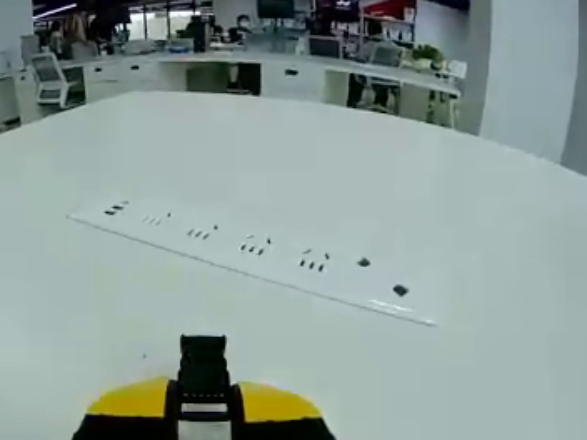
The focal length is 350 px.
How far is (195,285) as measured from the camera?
0.654 ft

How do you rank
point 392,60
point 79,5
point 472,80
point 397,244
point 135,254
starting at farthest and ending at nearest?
1. point 79,5
2. point 392,60
3. point 472,80
4. point 397,244
5. point 135,254

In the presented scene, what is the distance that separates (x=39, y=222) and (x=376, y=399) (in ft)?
0.932

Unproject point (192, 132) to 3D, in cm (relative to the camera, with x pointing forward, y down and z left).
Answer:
(48.3, -12.9, 14.3)

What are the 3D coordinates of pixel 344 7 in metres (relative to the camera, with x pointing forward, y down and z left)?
(3.644, -2.520, -0.761)

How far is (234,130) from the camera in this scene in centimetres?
49.7

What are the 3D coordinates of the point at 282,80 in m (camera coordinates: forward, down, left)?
(1.925, -0.805, 0.033)

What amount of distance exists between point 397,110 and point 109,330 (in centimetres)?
398.2

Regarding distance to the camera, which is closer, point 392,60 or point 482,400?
point 482,400

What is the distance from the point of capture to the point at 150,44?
2990 millimetres

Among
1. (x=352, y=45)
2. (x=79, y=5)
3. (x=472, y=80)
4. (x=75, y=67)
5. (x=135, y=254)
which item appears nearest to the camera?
(x=135, y=254)

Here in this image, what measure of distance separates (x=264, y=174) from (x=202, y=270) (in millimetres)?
165

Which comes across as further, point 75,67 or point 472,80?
point 75,67

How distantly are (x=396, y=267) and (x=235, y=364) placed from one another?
13.3 centimetres

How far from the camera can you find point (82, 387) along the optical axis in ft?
0.409

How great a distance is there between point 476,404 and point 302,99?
6.445ft

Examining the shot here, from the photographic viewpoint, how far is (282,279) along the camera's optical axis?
0.702 feet

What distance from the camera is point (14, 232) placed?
22.1 cm

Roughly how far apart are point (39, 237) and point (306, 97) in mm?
1879

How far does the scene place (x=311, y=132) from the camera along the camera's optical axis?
51.7cm

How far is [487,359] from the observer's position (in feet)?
0.551

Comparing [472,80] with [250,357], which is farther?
[472,80]

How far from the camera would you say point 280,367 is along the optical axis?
0.157 meters
